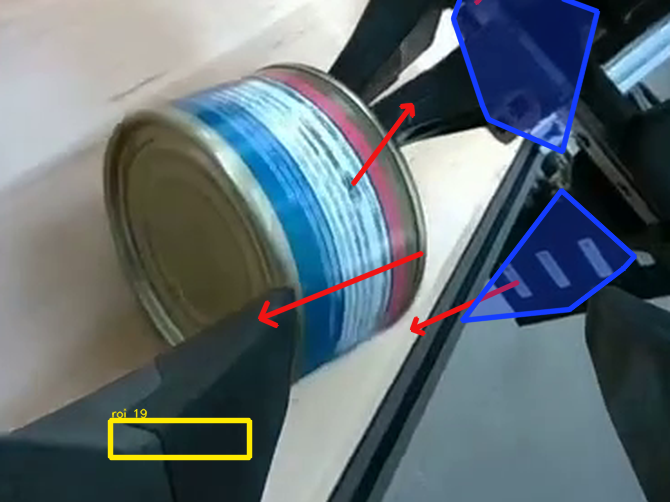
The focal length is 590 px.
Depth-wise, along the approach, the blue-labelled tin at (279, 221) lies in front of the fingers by 14 mm.
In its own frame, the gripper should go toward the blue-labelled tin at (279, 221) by 32 mm left and 12 mm up.
